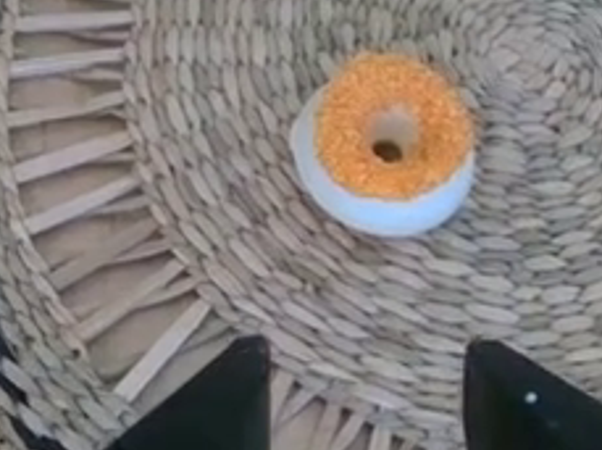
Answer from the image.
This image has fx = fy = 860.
camera depth of the orange donut (m): 0.230
the orange donut grasp width (m): 0.042
